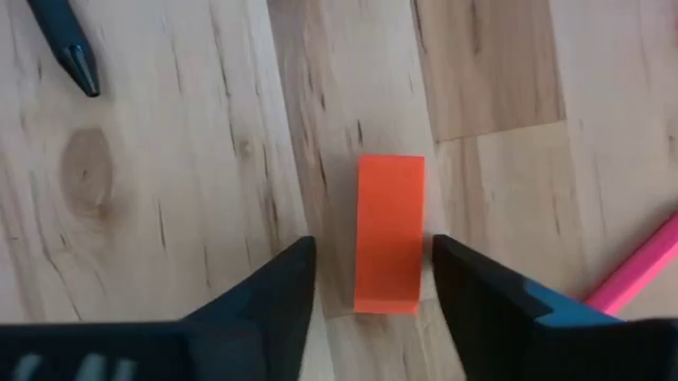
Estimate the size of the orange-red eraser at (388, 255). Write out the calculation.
Real span ≈ 4.3 cm
Edge pixels: (387, 314), (392, 155)
Span in pixels = sqrt((392 - 387)^2 + (314 - 155)^2) = 159 px
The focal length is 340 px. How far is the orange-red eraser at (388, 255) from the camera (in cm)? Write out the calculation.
Distance from the camera = focal length * real span / span in pixels = 340 * 4.3 / 159 = 9.2 cm
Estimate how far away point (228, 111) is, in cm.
9.9
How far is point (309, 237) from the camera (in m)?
0.10
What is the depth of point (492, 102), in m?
0.10
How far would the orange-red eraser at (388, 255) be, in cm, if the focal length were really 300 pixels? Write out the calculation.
Distance from the camera = focal length * real span / span in pixels = 300 * 4.3 / 159 = 8.1 cm
